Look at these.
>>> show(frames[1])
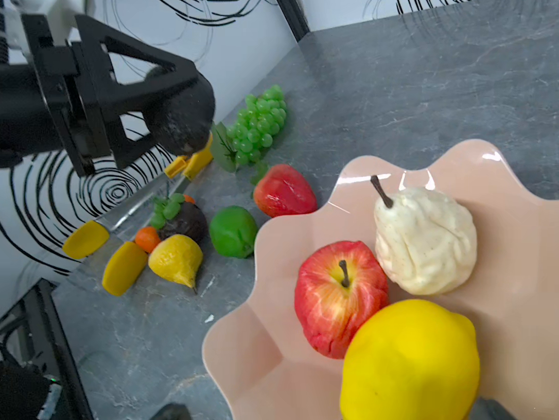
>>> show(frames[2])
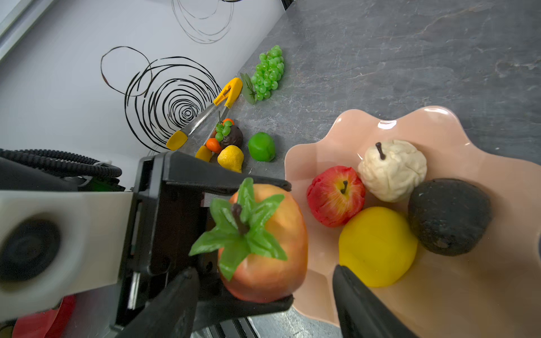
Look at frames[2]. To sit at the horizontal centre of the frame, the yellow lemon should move left.
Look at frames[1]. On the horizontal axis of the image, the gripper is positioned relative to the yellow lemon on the left.
